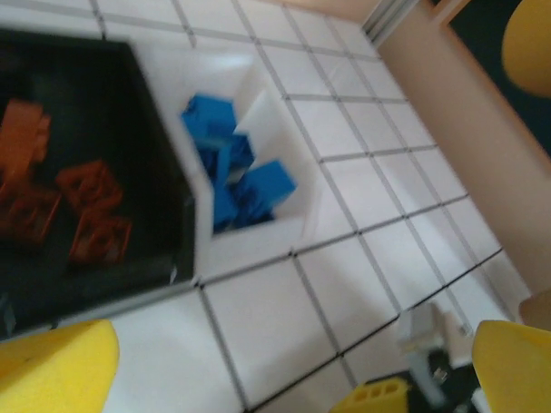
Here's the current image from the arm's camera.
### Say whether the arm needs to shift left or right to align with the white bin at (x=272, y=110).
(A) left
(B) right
(A) left

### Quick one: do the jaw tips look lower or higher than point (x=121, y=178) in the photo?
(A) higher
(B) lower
(B) lower

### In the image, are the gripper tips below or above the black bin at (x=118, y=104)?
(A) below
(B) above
(A) below

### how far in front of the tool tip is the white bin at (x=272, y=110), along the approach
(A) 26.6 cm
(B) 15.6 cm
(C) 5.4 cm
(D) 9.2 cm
(A) 26.6 cm

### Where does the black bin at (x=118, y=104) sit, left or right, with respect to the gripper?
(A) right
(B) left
(B) left

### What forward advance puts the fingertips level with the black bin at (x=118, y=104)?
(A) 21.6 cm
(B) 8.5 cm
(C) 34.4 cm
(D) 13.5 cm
(A) 21.6 cm

